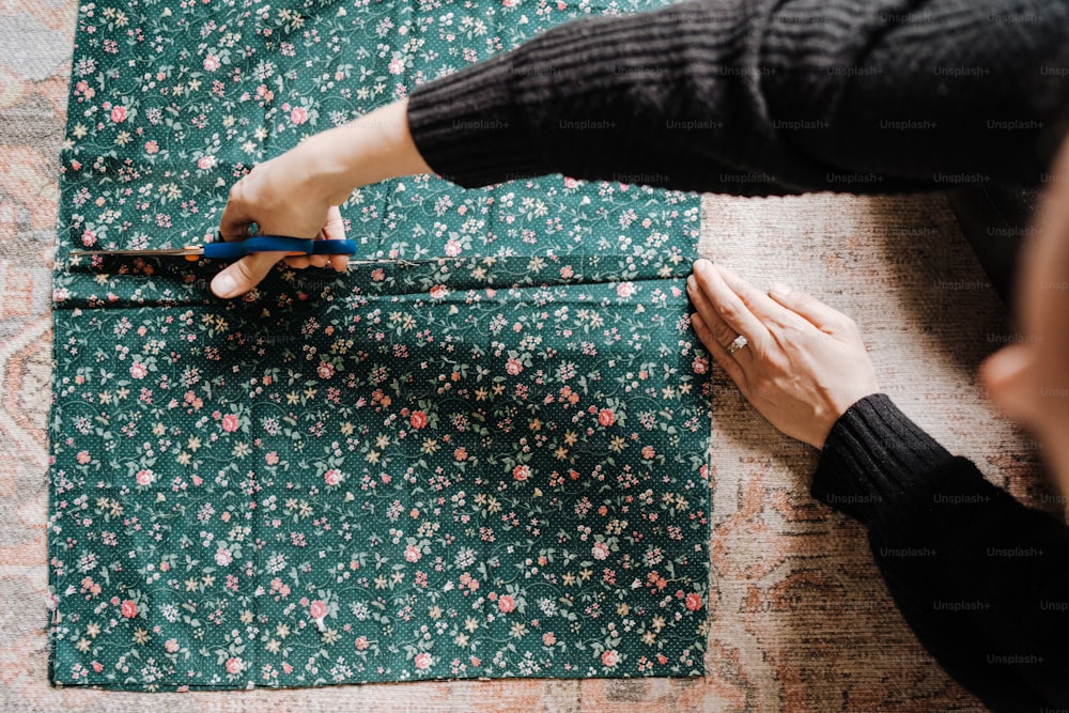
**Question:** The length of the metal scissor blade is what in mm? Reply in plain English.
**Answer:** From one end to the other, the metal scissor blade is roughly 102 millimeters.

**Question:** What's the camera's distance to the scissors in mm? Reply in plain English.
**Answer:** Looking through the camera, the scissors is about 730 millimeters away.

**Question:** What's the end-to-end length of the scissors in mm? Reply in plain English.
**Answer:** In the real world, the longest dimension of the scissors is about 207 millimeters.

